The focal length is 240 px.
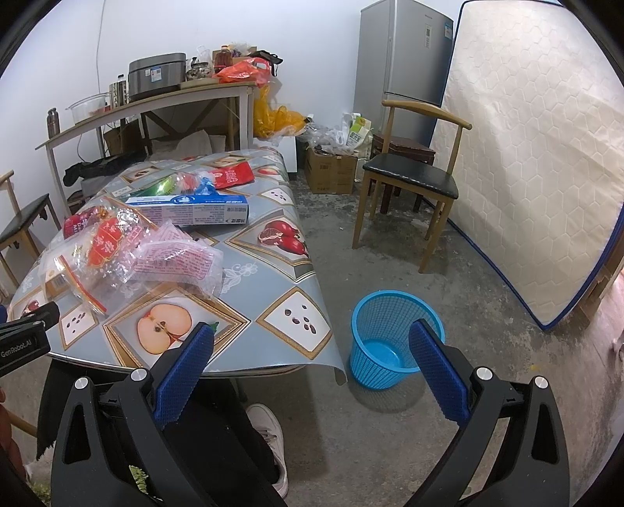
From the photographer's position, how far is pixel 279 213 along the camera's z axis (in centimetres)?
39.7

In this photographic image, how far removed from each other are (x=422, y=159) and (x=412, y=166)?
0.367 meters

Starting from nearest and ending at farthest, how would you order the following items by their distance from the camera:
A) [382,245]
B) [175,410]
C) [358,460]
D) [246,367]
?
[175,410]
[246,367]
[358,460]
[382,245]

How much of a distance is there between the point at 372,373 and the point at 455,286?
692 mm

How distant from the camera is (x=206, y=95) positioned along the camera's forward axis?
0.688 metres

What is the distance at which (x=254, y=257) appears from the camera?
0.301 m

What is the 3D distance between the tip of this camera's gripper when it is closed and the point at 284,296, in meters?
0.127

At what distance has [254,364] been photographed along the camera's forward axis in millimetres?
189

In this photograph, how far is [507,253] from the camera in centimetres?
97.5

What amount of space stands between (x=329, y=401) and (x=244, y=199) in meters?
0.568

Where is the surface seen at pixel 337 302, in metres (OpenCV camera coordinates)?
(0.103, 0.166, 0.877)

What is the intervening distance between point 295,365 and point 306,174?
1.647m

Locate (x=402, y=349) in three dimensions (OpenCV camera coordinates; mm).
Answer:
(288, 285, 663)

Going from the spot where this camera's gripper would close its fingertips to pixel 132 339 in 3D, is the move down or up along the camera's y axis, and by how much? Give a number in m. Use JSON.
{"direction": "down", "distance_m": 0.050}

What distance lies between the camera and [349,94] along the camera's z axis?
1833 mm

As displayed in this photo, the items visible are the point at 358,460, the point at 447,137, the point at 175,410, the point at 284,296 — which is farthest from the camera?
the point at 447,137

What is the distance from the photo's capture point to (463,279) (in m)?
0.999

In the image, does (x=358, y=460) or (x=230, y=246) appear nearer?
(x=230, y=246)

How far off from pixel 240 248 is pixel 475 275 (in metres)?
1.191

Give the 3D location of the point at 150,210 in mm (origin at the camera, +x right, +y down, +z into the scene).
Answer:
(-228, -68, 286)

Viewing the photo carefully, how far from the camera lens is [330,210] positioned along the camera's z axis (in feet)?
4.638

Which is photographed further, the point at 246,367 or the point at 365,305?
the point at 365,305

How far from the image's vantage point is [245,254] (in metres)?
0.308

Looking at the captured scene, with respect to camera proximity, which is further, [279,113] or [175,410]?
[279,113]

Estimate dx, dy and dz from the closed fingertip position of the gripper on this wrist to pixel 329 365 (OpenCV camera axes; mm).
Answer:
(18, 63, 75)

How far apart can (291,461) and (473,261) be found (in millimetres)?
1272

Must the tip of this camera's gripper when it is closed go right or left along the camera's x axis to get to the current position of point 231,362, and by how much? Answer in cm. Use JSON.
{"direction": "left", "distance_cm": 7.0}
